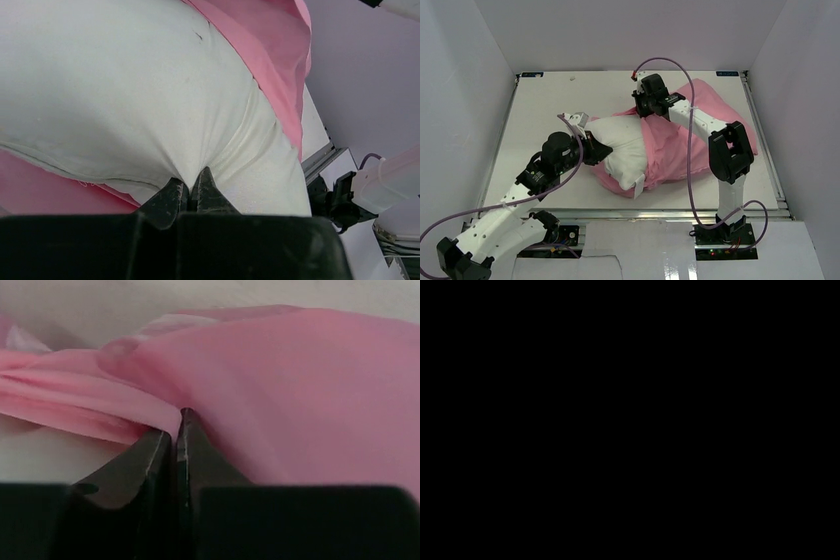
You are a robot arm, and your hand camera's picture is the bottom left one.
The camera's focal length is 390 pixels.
How much lateral travel brings the tool tip in line with the pillowcase at [325, 399]? Measure in centimeters. Use signs: + is right.
Answer:
7.3
What is the depth gap between the gripper fingertips and the pillowcase at [325, 399], along the approach direction only? Measure in centimeters.
Answer:
3.6
